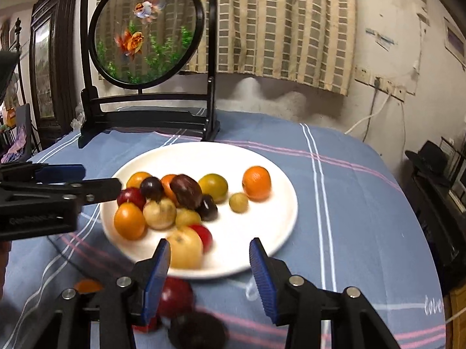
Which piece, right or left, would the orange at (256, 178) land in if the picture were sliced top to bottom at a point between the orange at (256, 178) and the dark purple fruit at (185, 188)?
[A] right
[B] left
A

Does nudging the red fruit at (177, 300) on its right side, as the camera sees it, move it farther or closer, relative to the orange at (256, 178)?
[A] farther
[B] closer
A

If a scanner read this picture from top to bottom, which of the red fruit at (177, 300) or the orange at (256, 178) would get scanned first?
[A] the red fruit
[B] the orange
B

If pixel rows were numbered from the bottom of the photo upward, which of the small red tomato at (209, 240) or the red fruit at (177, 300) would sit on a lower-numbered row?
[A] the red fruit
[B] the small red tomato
A

